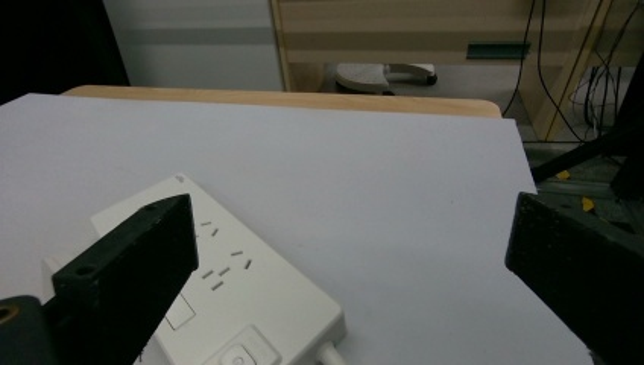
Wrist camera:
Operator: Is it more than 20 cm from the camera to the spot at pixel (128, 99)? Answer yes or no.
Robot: yes
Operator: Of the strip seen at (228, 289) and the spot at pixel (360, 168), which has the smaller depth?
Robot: the strip seen at (228, 289)
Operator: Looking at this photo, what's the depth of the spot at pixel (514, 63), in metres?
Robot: approx. 1.292 m
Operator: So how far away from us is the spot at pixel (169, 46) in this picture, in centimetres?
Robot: approx. 152.4 cm
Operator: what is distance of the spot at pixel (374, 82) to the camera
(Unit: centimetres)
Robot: approx. 178.5 cm
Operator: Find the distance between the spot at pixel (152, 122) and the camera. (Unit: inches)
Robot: approx. 18.2 in
